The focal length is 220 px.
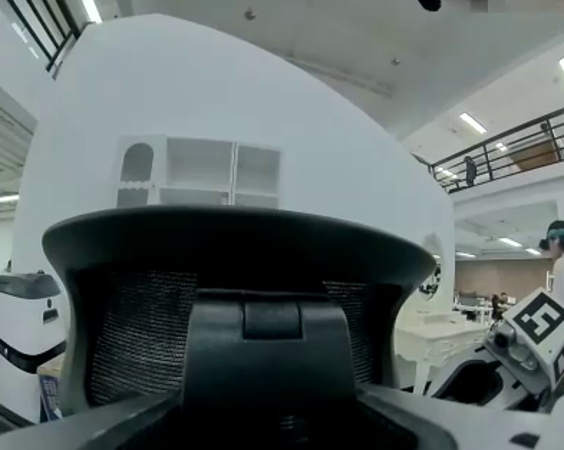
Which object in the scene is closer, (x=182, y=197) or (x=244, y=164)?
(x=182, y=197)

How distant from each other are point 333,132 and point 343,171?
347 mm

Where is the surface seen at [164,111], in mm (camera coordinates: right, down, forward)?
(-763, -807, 1318)

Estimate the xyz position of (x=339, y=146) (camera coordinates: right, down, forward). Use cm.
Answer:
(45.6, -63.1, 173.4)

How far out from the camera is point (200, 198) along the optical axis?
4.042 feet

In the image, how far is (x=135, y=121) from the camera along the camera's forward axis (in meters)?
1.23

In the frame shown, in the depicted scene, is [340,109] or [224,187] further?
[340,109]

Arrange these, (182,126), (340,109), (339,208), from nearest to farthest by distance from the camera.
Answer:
(182,126)
(339,208)
(340,109)

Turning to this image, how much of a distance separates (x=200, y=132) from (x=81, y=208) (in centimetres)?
87.9

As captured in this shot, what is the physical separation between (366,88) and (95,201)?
6.21 m

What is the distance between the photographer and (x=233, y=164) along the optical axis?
1.28 meters

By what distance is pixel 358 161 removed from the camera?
1.77m

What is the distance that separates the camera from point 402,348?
1.43 meters

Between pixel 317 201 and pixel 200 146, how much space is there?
2.787 feet

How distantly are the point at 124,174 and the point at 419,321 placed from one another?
2.40m

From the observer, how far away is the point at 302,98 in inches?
68.53

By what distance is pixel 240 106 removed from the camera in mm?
1517

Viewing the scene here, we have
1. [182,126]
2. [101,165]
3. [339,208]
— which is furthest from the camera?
[339,208]

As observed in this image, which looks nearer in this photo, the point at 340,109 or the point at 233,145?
the point at 233,145

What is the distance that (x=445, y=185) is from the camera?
458.6 cm

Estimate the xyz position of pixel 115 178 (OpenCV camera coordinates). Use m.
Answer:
(-0.926, -0.309, 1.049)

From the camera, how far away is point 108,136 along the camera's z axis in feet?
3.76

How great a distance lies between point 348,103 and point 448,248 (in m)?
1.72
